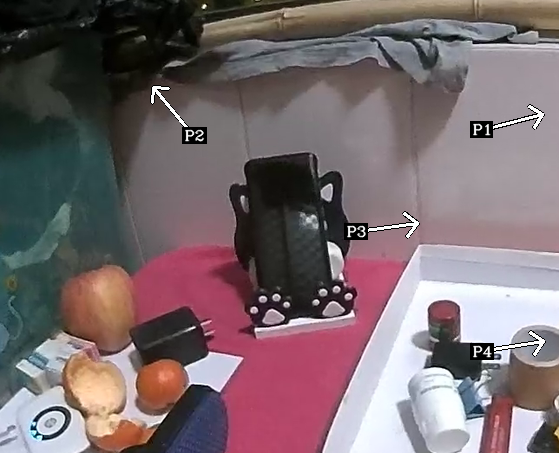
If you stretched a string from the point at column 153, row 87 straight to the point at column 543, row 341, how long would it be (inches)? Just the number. 20.5
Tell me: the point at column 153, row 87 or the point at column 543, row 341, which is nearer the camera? point at column 543, row 341
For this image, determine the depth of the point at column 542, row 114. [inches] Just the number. 18.7
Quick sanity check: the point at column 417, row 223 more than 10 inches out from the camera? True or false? true
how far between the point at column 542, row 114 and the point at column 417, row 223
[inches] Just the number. 7.2
